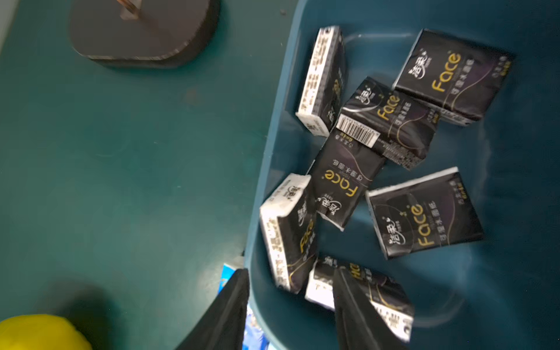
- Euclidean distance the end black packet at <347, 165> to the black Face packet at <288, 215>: 2.4 inches.
